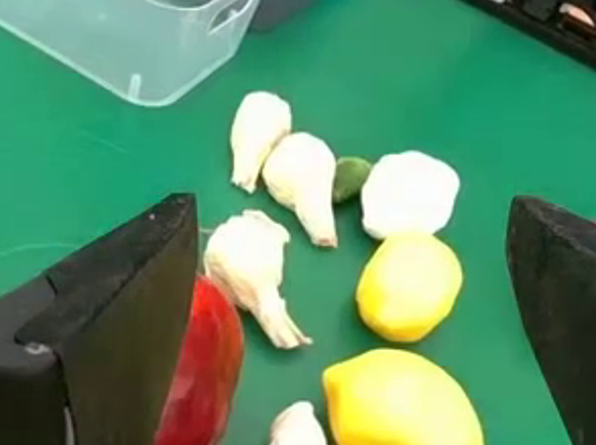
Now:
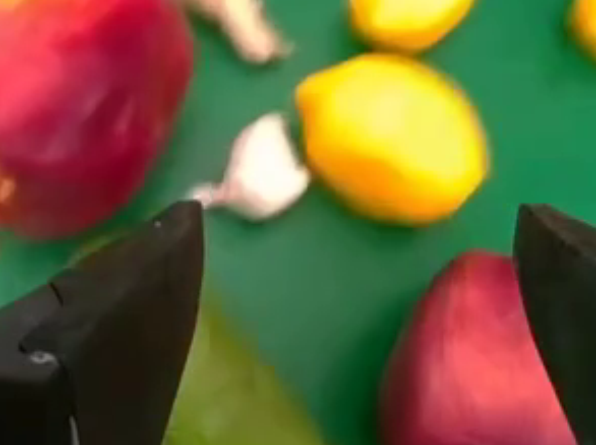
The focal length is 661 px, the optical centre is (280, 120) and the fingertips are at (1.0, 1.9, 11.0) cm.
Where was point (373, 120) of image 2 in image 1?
[392, 406]
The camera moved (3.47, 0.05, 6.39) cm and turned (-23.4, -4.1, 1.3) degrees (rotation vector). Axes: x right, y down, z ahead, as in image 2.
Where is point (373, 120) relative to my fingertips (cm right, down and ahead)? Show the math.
Same point in image 1: (392, 406)
Lens distortion: small
Without the rotation = (392, 406) rotated by (23.4, 4.1, -1.3) degrees = (434, 119)
Disparity in x = 434 - 373 = 61 px
Pixels from centre = 434 - 280 = 154 px
Depth = (focal length * move right - pixels from centre * move ahead) / disparity = (661 * 3.47 - 154 * 6.39) / 61 = (2293.67 - 984.06) / 61 = 1309.61 / 61 = 21.5 cm
Right of the camera = (x - centre x) * depth / focal length = (373 - 280) * 21.5 / 661 = 3.0 cm
Down from the camera = (y - centre y) * depth / focal length = (120 - 120) * 21.5 / 661 = 0.0 cm
Offset = (right, down, depth) - fingertips = (3.0, 0.0, 21.5) - (1.0, 1.9, 11.0) = (2.0, -1.9, 10.5) cm
Between the fingers? no
